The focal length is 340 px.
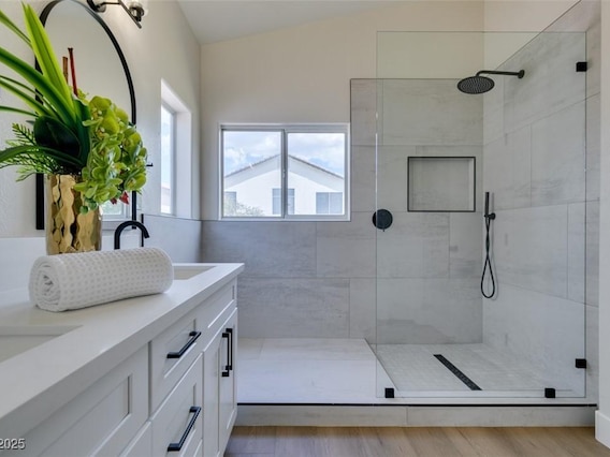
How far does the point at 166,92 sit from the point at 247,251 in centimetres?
134

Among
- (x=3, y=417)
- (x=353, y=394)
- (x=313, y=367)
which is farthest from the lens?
(x=313, y=367)

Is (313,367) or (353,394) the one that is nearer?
(353,394)

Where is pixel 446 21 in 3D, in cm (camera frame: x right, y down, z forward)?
(119, -175, 287)

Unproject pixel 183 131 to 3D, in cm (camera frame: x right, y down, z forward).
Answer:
(-95, -76, 266)

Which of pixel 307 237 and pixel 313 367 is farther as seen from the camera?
pixel 307 237

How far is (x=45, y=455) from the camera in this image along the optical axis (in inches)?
16.0

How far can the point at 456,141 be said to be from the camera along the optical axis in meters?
2.63

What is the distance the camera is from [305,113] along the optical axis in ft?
9.45

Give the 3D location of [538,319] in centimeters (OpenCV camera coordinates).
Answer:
(153, 59, 222)

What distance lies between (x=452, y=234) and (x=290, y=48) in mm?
2034

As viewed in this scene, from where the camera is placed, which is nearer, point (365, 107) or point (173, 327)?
point (173, 327)

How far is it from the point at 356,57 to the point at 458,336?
94.9 inches

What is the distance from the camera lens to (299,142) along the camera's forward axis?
3005 millimetres

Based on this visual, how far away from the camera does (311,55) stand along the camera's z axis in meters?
2.87

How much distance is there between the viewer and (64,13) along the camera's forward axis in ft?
3.97

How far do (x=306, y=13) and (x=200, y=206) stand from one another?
5.84 ft

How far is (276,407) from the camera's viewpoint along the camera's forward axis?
1.82m

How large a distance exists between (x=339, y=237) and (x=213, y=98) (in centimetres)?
160

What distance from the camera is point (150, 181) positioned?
1932mm

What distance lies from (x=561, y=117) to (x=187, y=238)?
2585 millimetres

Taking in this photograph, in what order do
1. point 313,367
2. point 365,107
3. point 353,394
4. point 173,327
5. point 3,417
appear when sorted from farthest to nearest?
point 365,107
point 313,367
point 353,394
point 173,327
point 3,417

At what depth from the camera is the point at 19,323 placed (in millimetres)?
631
